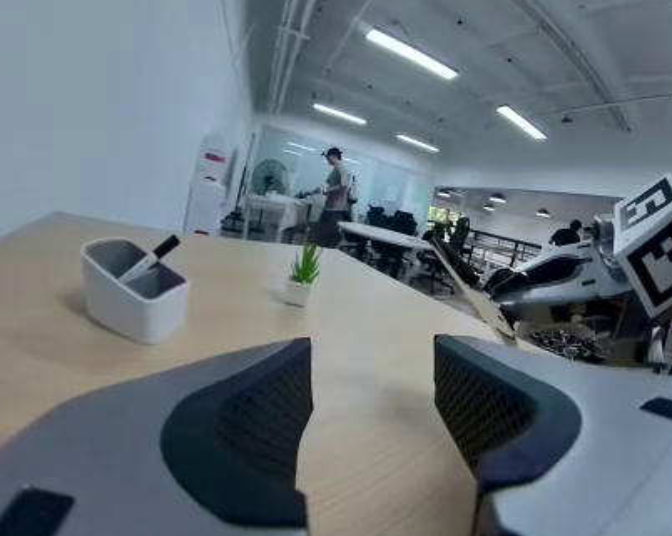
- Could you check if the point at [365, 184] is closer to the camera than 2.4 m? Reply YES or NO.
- NO
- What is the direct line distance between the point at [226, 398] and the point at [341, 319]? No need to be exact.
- About 0.42 m apart.
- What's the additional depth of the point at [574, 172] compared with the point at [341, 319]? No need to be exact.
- by 2.69 m
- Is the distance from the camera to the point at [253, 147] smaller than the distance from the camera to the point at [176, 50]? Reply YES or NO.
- NO
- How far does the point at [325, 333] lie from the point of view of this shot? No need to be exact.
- 0.42 m or so.
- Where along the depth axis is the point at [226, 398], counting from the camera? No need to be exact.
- That's 0.07 m.
